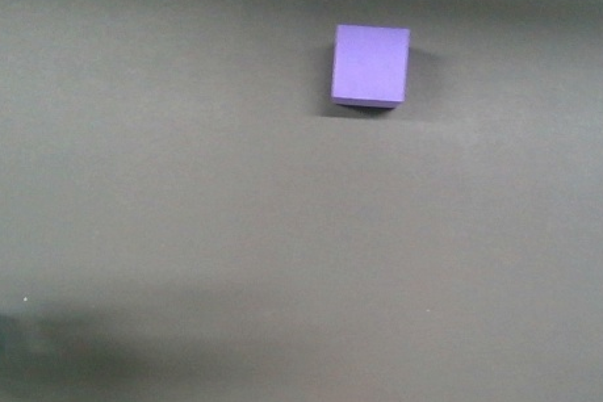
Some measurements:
the purple block breadth: 63 mm
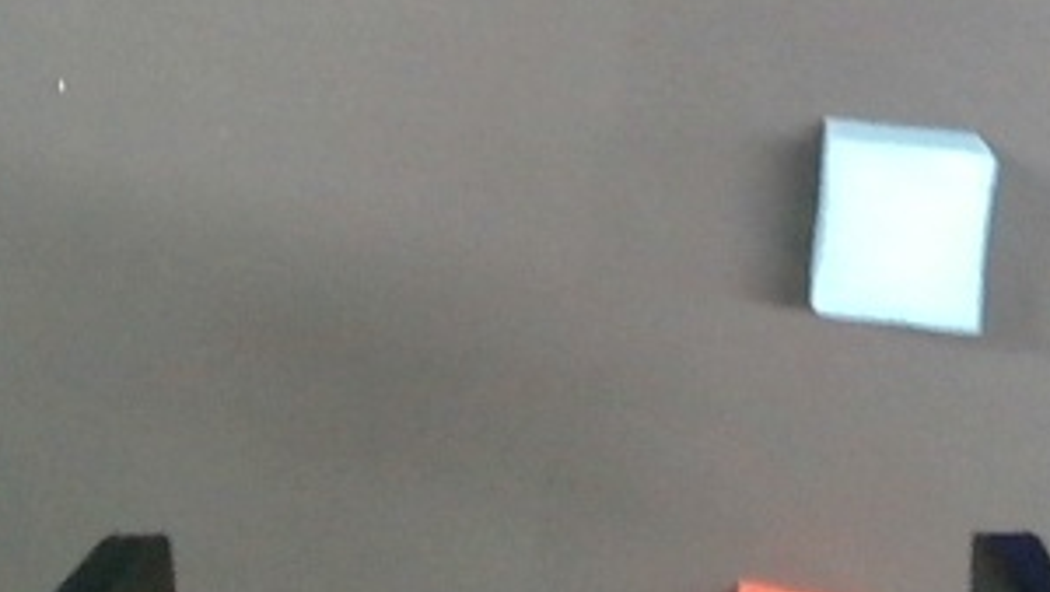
the blue block at [901, 229] breadth: 58 mm
